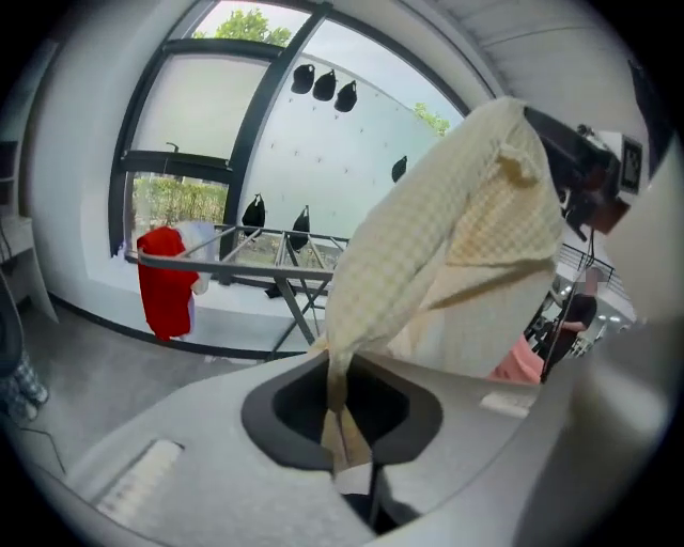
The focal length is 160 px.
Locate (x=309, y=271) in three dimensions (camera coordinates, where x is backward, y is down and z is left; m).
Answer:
(-0.307, -0.001, 0.054)

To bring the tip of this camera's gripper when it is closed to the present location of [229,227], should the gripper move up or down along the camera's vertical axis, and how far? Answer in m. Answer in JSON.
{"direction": "up", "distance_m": 0.247}

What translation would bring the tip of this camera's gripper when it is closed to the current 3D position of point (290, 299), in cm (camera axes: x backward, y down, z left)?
(-24.4, 0.9, 11.5)

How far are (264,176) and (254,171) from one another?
0.221ft

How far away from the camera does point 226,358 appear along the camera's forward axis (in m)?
0.84

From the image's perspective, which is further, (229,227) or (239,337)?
(239,337)

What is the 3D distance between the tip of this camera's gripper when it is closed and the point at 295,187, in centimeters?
105.0

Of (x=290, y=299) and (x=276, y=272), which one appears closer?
(x=276, y=272)

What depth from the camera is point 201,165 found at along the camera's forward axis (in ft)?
2.08

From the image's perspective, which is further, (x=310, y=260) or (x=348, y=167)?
(x=310, y=260)

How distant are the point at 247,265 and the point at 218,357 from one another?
0.99 m

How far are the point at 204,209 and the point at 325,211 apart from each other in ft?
2.57

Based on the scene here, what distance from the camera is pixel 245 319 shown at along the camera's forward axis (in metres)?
0.80

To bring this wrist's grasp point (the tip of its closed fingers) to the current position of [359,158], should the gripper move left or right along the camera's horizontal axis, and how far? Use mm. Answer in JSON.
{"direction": "right", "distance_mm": 143}

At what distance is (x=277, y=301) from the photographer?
3.241ft

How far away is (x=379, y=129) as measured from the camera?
0.91 m

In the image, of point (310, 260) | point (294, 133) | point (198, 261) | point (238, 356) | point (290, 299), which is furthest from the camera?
point (310, 260)

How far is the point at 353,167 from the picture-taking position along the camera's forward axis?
983mm

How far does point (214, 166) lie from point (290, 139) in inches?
18.41

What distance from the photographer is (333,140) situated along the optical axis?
0.87 metres

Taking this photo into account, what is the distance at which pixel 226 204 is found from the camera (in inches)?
29.83

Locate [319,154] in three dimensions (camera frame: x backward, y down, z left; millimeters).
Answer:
(-886, -747, 117)

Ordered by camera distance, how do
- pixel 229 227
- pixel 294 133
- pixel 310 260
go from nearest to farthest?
pixel 229 227, pixel 294 133, pixel 310 260

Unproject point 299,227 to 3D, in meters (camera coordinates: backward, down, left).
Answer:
(-1.010, -0.294, 0.244)

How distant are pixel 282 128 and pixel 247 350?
1.39m

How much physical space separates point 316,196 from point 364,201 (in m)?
0.36

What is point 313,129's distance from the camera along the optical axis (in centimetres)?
80.6
